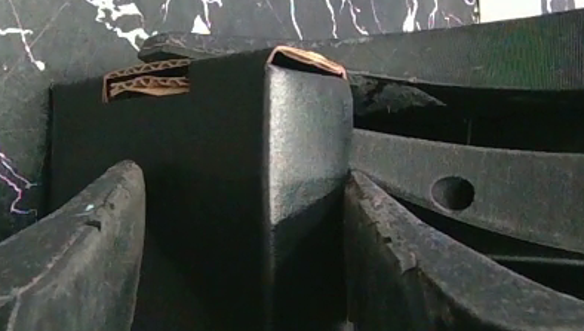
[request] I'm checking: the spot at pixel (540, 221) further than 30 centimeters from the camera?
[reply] No.
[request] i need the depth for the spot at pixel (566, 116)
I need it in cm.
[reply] About 15.9 centimeters.
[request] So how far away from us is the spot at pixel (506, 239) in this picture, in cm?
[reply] About 15.0 centimeters.
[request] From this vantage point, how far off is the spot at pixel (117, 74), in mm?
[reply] About 156 millimeters.
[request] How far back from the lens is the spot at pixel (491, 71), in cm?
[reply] About 15.6 centimeters.
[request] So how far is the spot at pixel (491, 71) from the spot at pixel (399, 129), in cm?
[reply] About 2.9 centimeters.
